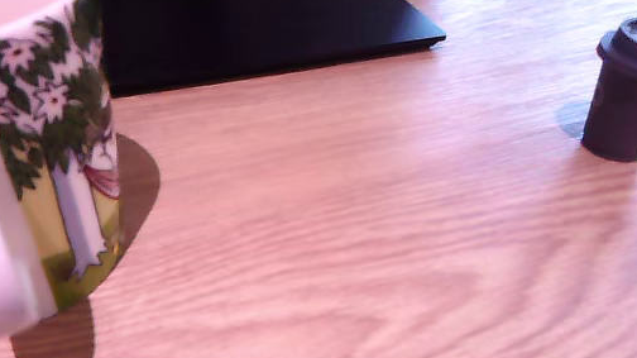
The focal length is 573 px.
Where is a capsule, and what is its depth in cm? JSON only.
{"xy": [620, 93], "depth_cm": 19.6}
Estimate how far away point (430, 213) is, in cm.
19.4
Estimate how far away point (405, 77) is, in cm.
26.3
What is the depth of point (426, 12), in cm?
31.7
